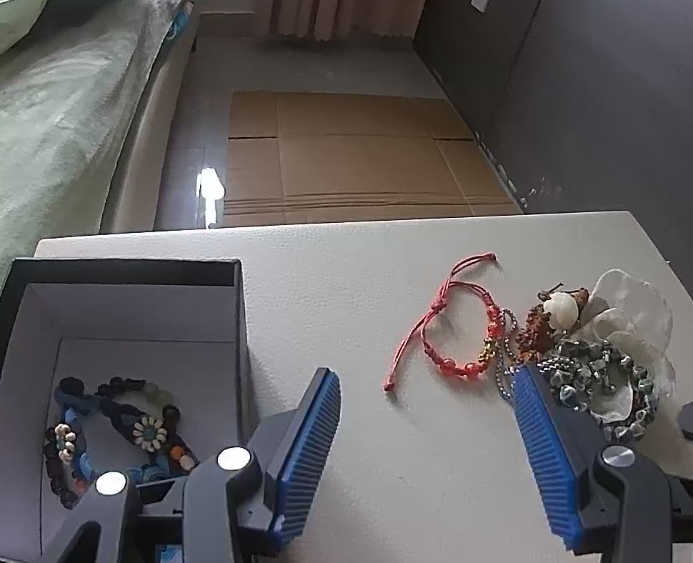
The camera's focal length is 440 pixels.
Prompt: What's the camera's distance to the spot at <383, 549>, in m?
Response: It's roughly 0.154m from the lens.

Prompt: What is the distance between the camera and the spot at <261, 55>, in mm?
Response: Around 1353mm.

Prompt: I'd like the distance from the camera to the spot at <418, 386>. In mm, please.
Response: Depth: 204mm.

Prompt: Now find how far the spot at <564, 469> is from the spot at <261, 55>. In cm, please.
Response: It's about 155.5cm.

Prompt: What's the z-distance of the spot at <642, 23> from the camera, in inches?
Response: Approximately 21.5in.

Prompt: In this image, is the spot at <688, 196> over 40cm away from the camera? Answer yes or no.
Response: Yes.

